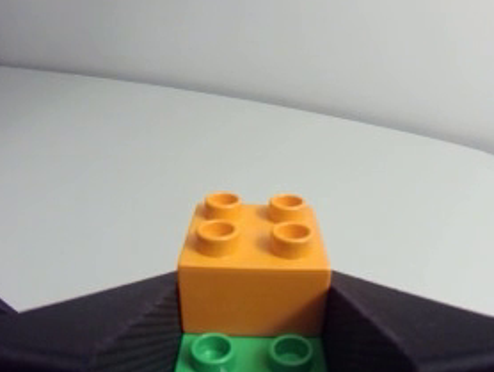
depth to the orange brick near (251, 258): 86 mm.
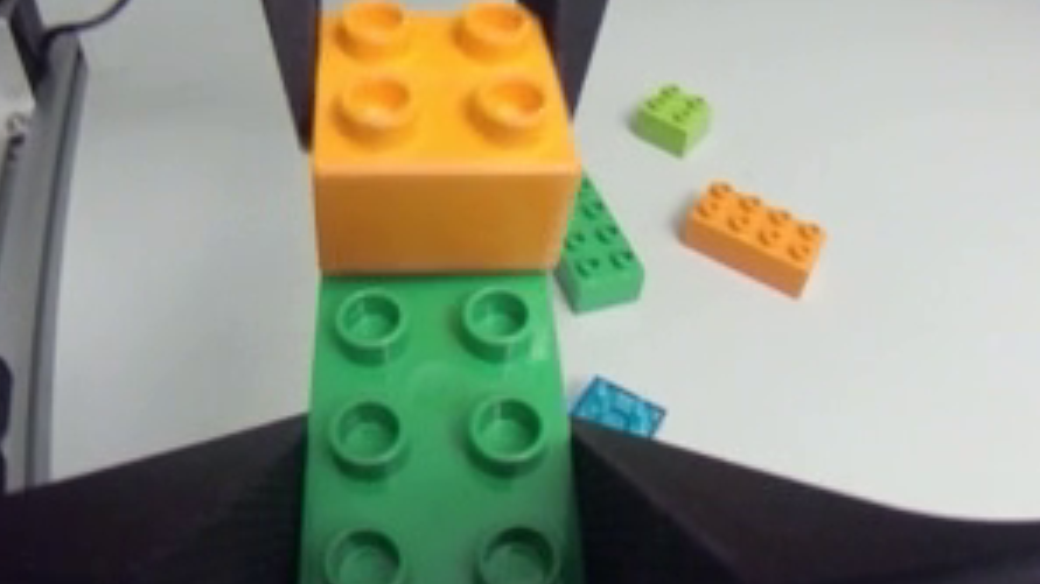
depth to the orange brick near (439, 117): 96 mm.
